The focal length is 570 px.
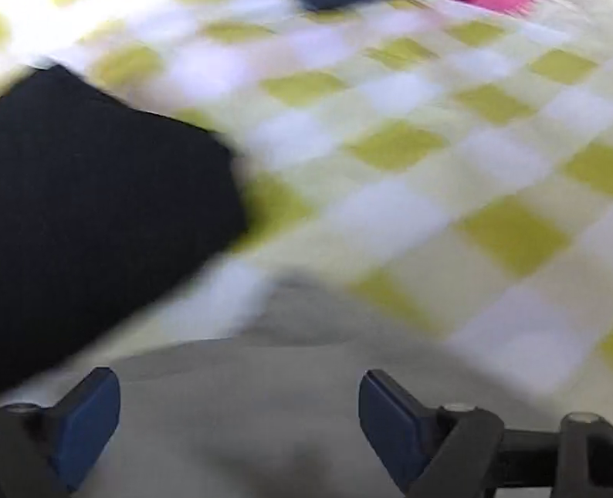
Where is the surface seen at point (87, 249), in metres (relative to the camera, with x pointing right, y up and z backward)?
(-0.118, 0.000, -0.294)

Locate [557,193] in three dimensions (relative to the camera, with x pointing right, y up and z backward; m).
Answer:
(0.163, 0.035, -0.344)

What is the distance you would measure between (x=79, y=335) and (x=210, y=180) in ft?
0.386

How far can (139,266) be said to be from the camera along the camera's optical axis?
30.0 centimetres

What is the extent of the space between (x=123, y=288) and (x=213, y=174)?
0.287ft

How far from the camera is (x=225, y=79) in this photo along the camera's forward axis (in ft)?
1.476

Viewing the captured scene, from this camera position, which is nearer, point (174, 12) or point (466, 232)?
point (466, 232)

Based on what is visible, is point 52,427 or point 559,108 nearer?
point 52,427

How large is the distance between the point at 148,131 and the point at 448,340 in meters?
0.215

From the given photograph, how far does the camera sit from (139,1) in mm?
538

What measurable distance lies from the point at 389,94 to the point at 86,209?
0.825ft

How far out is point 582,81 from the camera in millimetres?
445

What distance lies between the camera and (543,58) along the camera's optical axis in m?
0.488

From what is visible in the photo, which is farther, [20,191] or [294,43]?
[294,43]

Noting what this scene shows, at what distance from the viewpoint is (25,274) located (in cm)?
27.9

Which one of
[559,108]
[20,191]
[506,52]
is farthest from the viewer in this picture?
[506,52]

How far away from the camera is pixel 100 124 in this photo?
340 mm

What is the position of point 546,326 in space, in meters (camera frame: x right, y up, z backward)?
(0.121, -0.039, -0.268)

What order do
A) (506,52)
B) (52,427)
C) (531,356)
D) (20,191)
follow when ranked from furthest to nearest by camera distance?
1. (506,52)
2. (20,191)
3. (531,356)
4. (52,427)

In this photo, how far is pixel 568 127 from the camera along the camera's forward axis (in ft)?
1.325

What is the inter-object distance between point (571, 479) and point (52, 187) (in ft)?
1.021

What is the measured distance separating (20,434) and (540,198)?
0.332 m

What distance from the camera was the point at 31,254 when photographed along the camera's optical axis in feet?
0.934
